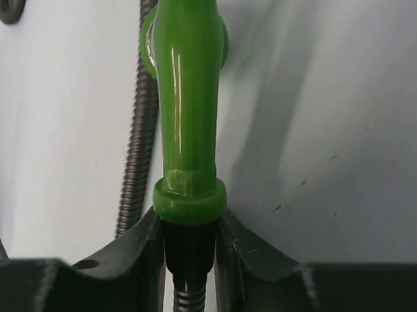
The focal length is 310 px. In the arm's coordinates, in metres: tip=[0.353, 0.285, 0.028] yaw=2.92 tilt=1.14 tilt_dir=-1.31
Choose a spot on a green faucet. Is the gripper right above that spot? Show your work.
Green faucet: at (186, 97)
Where the gripper would land: (213, 204)
Error right in the image ≈ 0.041 m (measured in the arm's xy plane; from this camera angle, the point appears left of the landing spot)
Error up in the image ≈ 0.036 m
Image right, in the arm's axes = (cos(yaw), sin(yaw)) = (cos(2.92), sin(2.92)) = (-0.976, 0.220)
Image up, in the arm's axes = (-sin(yaw), cos(yaw)) = (-0.220, -0.976)
Move = error right * image right + error up * image up = 0.041 * (-0.976, 0.220) + 0.036 * (-0.220, -0.976) = (-0.048, -0.026) m
Target = tip + move = (0.353, 0.285) + (-0.048, -0.026) = (0.305, 0.259) m
Distance to move = sqrt((-0.048)^2 + (-0.026)^2) = 0.055 m
Lined up (within 0.02 m)? 0.055 >= 0.02, so no
